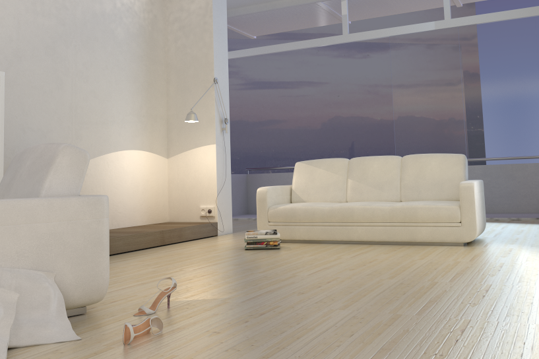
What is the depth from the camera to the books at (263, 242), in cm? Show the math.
Edge pixels: (246, 243), (280, 242)
Actual size across the line of sight ≈ 32.6 cm
Size in the image = √((280 - 246)² + (243 - 242)²) = 34 px
Focal length ≈ 590 px
Distance = focal length × actual size / size in the image = 590 × 32.6 / 34 = 565.7 cm
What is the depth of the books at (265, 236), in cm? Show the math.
Edge pixels: (245, 235), (280, 236)
Actual size across the line of sight ≈ 33.2 cm
Size in the image = √((280 - 245)² + (236 - 235)²) = 35 px
Distance = focal length × actual size / size in the image = 590 × 33.2 / 35 = 559.7 cm
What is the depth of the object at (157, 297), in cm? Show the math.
Edge pixels: (170, 277), (140, 316)
Actual size across the line of sight ≈ 24.3 cm
Size in the image = √((170 - 140)² + (316 - 277)²) = 49 px
Distance = focal length × actual size / size in the image = 590 × 24.3 / 49 = 292.6 cm
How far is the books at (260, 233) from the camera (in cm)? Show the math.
Edge pixels: (245, 233), (277, 232)
Actual size across the line of sight ≈ 29.8 cm
Size in the image = √((277 - 245)² + (233 - 232)²) = 32 px
Distance = focal length × actual size / size in the image = 590 × 29.8 / 32 = 549.4 cm
